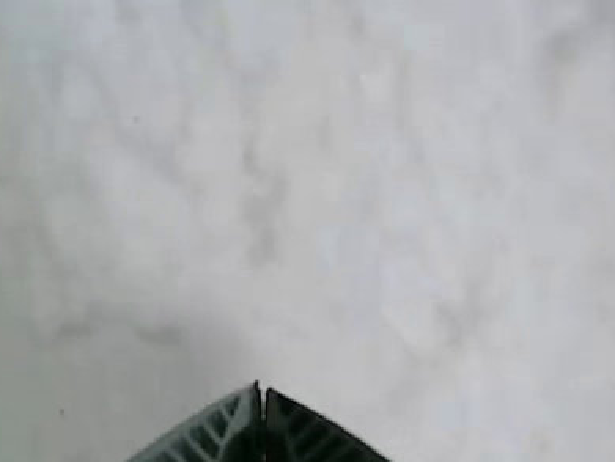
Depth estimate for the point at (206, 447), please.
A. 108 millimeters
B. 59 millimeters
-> A. 108 millimeters
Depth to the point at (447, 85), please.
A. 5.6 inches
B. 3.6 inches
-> A. 5.6 inches
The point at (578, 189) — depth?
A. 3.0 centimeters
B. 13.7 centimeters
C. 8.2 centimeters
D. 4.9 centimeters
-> B. 13.7 centimeters
